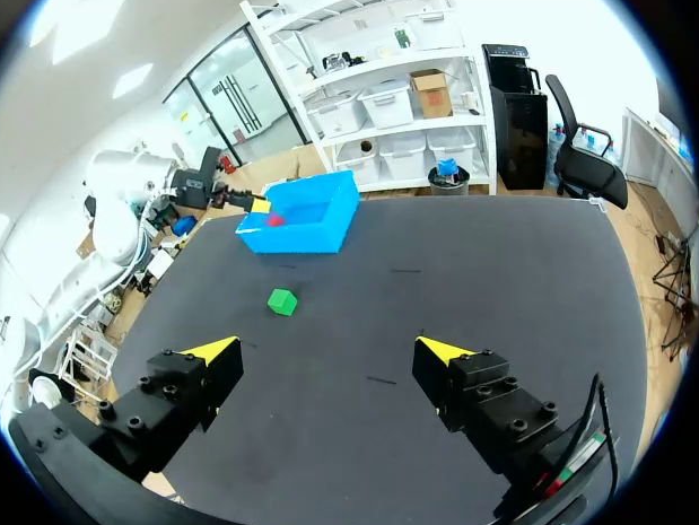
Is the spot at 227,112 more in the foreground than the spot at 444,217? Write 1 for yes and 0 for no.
0
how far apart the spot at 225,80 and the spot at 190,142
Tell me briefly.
I'd say 1.73m.
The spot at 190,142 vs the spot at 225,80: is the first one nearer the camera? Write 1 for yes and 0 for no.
0
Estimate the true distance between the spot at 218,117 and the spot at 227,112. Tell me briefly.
About 0.25m.
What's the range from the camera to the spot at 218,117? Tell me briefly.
The spot at 218,117 sits about 3.23m away.
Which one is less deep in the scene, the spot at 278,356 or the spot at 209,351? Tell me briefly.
the spot at 209,351
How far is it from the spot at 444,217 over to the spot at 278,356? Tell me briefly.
Around 0.35m.
